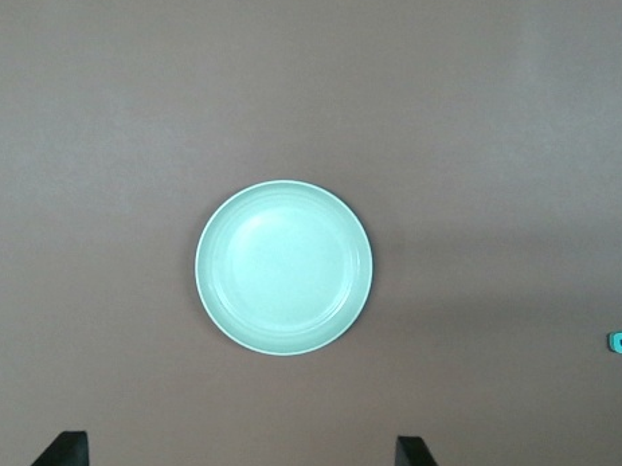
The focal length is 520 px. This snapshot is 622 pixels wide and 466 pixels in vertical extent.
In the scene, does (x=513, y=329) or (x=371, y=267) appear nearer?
(x=371, y=267)

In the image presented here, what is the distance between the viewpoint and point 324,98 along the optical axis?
0.599 meters

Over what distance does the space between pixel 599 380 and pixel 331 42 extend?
51.3cm

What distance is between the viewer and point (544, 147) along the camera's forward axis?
0.618 meters

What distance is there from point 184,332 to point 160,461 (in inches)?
6.64

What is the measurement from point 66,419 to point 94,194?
280 mm

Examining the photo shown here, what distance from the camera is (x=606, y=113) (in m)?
0.619

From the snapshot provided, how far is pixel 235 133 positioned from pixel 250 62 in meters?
0.080

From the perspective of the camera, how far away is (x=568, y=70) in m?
0.613

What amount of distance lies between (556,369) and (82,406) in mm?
579

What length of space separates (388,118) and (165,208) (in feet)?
0.902

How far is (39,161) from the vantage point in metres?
0.585

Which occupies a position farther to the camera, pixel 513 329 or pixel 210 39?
pixel 513 329

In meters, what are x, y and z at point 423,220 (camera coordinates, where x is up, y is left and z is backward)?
(0.013, -0.129, -0.615)

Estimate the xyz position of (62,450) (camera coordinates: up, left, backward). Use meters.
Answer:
(-0.057, 0.065, -0.128)

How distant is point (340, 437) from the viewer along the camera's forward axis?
0.628m

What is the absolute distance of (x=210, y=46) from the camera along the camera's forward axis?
23.15 inches

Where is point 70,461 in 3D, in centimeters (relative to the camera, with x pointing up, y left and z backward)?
(-6.0, 6.3, -12.8)

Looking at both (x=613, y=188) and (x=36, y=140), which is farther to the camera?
(x=613, y=188)

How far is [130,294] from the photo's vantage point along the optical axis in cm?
60.1

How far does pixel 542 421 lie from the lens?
0.641 meters
